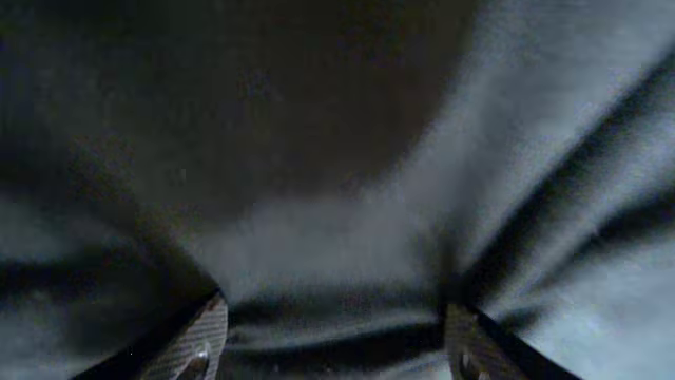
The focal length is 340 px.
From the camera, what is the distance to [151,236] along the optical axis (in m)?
0.076

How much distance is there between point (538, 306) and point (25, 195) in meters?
0.127

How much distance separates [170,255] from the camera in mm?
80

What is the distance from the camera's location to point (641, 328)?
0.343 ft

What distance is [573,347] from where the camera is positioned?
4.29 inches

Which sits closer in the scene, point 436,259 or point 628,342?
point 436,259

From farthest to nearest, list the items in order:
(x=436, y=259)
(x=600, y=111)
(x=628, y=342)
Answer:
1. (x=628, y=342)
2. (x=436, y=259)
3. (x=600, y=111)

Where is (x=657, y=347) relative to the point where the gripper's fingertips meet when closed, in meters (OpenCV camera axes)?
(0.106, 0.018, 0.017)

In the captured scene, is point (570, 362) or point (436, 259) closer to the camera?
point (436, 259)

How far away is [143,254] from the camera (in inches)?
3.12

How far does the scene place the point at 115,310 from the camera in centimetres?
9.0

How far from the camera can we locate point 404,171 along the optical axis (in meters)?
0.069

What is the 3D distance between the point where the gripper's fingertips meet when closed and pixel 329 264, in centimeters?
2.0

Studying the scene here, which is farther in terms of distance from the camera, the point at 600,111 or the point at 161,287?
the point at 161,287

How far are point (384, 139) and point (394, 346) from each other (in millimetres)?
68

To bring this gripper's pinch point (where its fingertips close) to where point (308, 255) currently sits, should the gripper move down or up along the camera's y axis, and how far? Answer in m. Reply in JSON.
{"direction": "up", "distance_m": 0.018}

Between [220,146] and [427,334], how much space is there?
0.078 m

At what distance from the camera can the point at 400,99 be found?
0.198ft

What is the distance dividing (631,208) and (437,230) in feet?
0.143

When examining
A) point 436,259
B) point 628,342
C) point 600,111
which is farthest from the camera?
point 628,342

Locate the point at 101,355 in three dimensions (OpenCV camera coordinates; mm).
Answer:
(-70, 49, 101)

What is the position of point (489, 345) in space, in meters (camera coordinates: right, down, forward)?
(0.031, 0.031, 0.069)

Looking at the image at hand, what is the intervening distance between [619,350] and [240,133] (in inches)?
5.38

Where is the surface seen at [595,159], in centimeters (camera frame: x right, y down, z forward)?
(5.2, -0.6, 6.9)

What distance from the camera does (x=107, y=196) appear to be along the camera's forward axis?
0.230 ft

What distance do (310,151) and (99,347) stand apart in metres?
0.089

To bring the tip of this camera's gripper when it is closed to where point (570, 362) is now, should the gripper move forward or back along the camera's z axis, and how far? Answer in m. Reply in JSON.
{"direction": "forward", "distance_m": 0.020}
